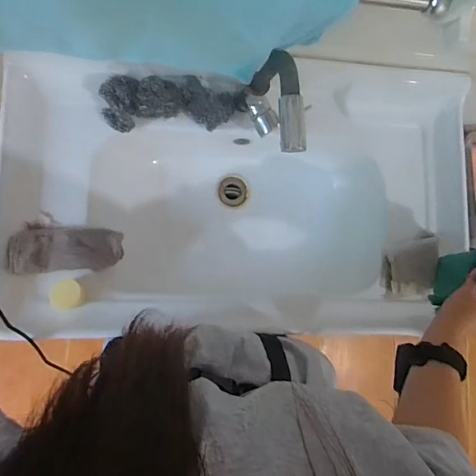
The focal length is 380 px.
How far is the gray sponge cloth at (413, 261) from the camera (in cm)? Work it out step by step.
Endpoints: (422, 231), (422, 298)
True size ≈ 12.2 cm
Size in pixels = 298 − 231 = 67 px
Distance from the camera = focal length × true size / size in pixels = 380 × 12.2 / 67 = 69.2 cm
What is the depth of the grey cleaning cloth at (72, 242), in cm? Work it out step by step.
Endpoints: (6, 246), (123, 239)
True size ≈ 18.9 cm
Size in pixels = √((123 − 6)² + (246 − 239)²) = 117 px
Distance from the camera = focal length × true size / size in pixels = 380 × 18.9 / 117 = 61.4 cm
